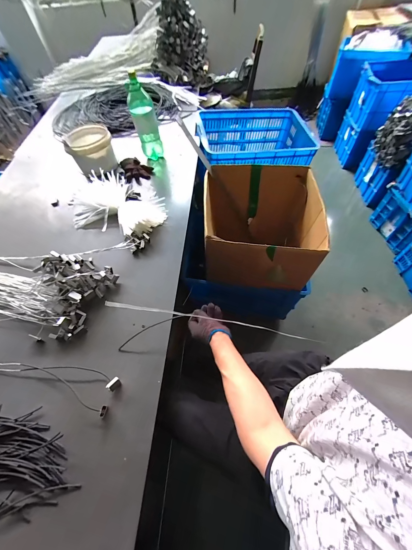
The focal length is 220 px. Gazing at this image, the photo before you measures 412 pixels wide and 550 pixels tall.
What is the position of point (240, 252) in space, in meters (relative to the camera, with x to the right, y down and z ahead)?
(0.136, -0.080, 0.874)

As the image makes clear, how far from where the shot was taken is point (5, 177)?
3.989 feet

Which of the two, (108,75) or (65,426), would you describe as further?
(108,75)

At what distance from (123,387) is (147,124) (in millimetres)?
1112

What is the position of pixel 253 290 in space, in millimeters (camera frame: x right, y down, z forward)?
(246, 88, 1125)

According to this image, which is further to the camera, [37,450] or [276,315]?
[276,315]

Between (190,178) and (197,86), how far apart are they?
1.243 meters

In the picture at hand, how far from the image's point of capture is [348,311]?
1505 mm

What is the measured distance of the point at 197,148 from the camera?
106.8cm

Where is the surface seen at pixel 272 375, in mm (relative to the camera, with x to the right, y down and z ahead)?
(181, 276, 582)

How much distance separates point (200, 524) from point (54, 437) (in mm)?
1178

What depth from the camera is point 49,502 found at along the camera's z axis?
47.2 centimetres

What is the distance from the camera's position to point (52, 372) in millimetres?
624

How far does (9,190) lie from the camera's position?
46.00 inches

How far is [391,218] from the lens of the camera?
5.882ft

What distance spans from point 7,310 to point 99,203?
0.520 meters

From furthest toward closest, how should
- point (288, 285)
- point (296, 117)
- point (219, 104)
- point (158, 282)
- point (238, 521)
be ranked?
point (219, 104), point (296, 117), point (238, 521), point (288, 285), point (158, 282)

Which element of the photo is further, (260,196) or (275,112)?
(275,112)

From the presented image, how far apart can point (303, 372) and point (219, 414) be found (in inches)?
9.99

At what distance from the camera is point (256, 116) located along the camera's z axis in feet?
4.999

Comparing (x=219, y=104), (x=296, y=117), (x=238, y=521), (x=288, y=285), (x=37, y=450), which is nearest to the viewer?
(x=37, y=450)

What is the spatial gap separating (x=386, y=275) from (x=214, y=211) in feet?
4.601

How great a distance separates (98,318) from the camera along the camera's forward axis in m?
0.722
